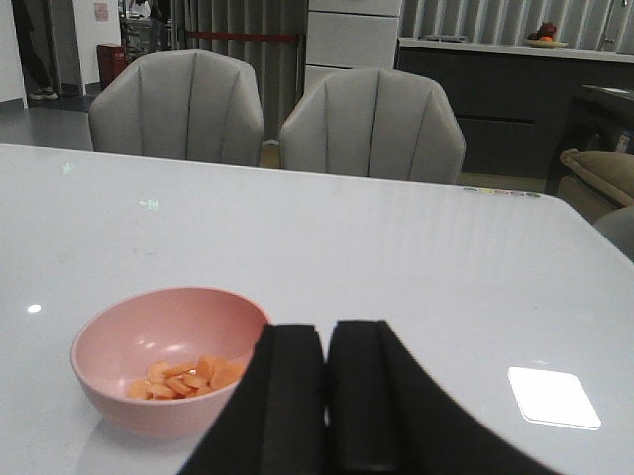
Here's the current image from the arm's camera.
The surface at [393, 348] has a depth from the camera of 101mm.
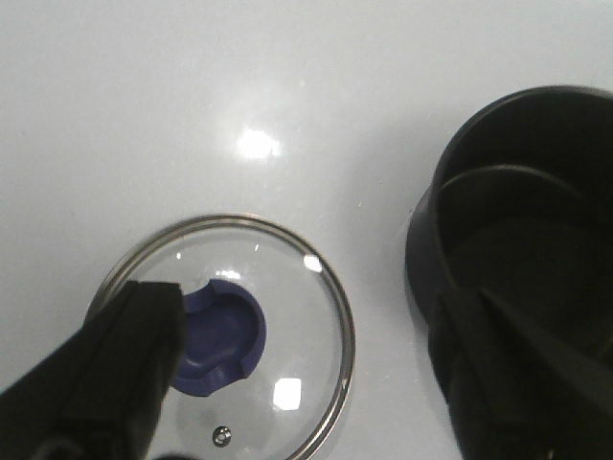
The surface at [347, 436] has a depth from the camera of 290mm.
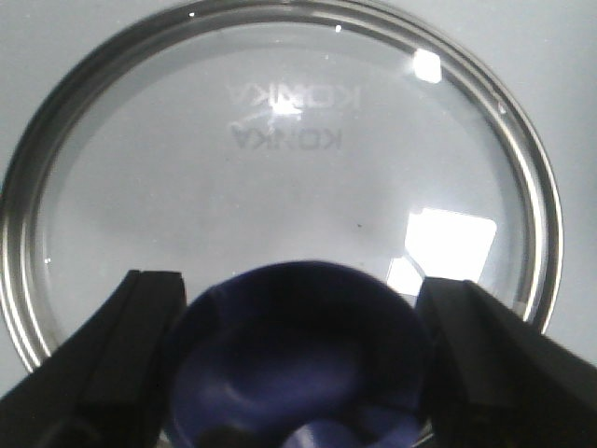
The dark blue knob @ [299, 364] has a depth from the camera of 94mm.
